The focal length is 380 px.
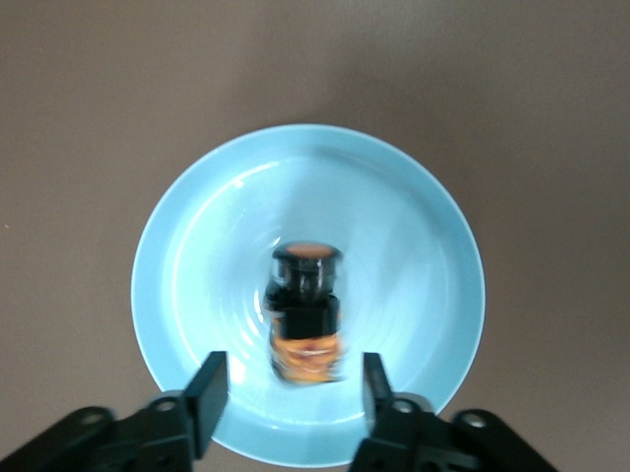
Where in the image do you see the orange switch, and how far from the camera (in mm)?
(305, 315), 194 mm

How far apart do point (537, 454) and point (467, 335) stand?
11.5 centimetres

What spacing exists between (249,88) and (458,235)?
13.6 centimetres

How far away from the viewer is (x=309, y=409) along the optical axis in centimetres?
22.0

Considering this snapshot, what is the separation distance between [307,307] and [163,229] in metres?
0.087

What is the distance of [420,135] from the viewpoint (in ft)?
0.679

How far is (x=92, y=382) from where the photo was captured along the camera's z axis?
9.07 inches

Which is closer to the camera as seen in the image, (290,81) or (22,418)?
(290,81)

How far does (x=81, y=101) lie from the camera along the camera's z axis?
0.208 m

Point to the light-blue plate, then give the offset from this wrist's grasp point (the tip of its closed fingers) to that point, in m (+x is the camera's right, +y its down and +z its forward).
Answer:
(413, 236), offset (0.062, -0.064, 0.040)

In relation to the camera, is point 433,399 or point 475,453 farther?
point 433,399

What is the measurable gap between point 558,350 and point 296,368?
0.153m

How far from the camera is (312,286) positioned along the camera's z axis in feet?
0.635

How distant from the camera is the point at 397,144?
20.8cm

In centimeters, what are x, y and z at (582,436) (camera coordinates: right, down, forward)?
(15.9, 11.8, 22.8)

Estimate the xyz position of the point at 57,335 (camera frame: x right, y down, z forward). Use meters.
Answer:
(-0.156, 0.057, 0.227)

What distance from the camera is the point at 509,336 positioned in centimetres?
22.1

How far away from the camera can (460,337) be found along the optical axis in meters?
0.207

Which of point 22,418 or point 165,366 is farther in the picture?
point 22,418
